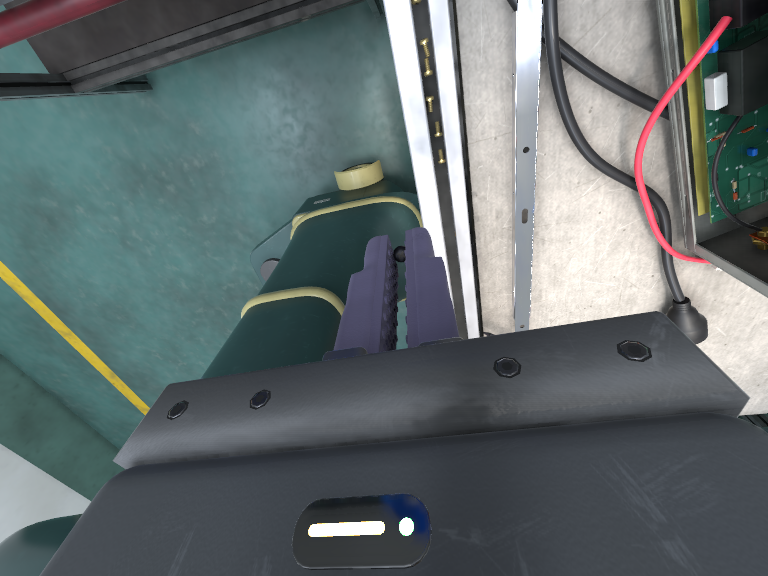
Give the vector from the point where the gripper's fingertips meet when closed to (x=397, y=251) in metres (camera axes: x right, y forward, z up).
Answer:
(-0.002, -0.006, -0.001)

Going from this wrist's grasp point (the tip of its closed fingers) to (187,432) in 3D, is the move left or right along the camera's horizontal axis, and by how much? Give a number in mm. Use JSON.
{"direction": "left", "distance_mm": 49}

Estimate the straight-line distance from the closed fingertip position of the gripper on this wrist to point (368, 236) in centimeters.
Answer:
65.3

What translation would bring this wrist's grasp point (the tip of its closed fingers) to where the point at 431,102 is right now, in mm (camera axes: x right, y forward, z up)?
(30, 102, 131)

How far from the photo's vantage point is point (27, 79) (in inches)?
25.81

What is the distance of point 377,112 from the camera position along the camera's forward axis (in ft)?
3.20

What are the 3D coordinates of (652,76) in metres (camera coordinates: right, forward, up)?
(0.201, 0.235, 0.158)

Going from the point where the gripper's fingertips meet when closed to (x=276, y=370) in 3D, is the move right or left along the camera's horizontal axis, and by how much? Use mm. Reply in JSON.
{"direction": "left", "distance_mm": 33}

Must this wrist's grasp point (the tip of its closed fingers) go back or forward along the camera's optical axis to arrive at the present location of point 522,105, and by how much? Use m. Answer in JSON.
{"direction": "forward", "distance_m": 0.090}

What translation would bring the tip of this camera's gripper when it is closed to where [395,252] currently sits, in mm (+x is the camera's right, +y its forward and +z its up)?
(-3, -5, -2)

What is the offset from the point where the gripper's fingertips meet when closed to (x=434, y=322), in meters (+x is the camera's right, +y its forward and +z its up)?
(0.006, -0.062, -0.028)

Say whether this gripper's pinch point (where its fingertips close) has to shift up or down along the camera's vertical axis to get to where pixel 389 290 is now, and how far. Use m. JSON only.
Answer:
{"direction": "down", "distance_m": 0.019}

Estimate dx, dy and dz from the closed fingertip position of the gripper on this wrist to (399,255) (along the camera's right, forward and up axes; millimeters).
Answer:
(-1, -5, -3)

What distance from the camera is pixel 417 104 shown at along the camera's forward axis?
251 mm

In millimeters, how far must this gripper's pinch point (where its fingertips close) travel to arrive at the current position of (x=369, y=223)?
677

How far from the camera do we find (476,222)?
30.6 cm

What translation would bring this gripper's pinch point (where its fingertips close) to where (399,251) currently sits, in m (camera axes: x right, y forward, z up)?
(-0.001, -0.006, -0.001)
